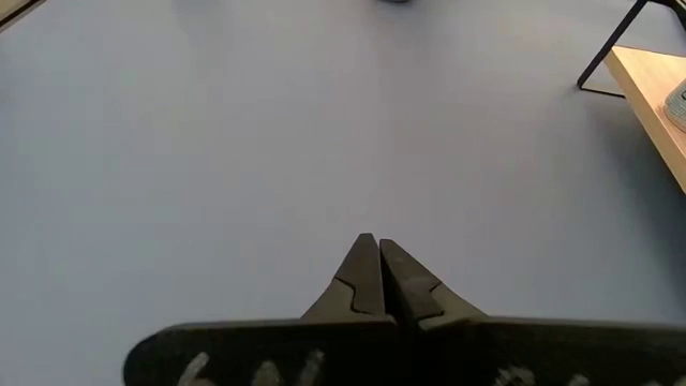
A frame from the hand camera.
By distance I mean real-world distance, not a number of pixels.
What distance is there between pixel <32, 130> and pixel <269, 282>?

approx. 19.5 cm

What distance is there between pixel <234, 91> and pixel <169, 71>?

approx. 5.8 cm

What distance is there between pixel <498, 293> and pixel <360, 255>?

approx. 14.6 cm

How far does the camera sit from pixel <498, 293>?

approx. 20.1 cm

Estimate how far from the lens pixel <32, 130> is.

approx. 22.9 cm

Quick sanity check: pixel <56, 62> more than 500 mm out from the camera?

no

